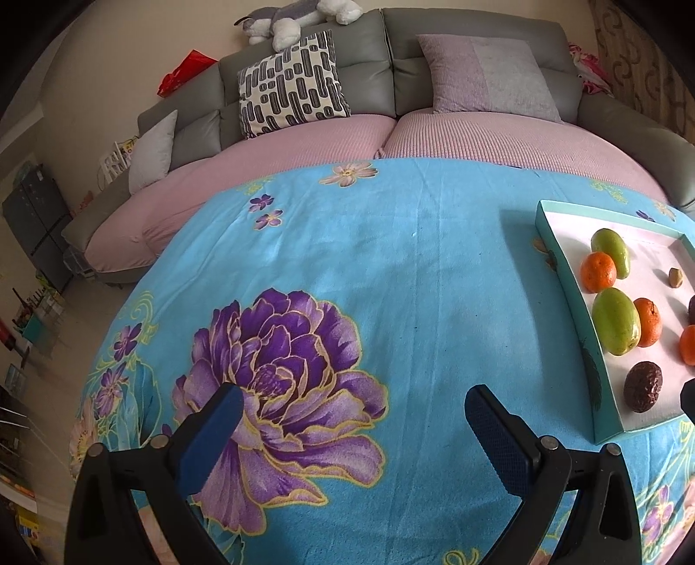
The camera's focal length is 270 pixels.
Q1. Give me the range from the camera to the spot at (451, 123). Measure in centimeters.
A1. About 48.1 cm from the camera.

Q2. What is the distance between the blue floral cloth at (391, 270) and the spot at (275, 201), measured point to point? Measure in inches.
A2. I get 8.8 in.

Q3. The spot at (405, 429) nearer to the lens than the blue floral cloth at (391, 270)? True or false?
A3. true

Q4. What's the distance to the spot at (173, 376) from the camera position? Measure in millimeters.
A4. Estimated at 193 mm.

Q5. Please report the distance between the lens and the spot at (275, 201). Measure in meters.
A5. I'd say 0.350 m.

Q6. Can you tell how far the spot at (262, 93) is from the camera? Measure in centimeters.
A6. Estimated at 64.6 cm.

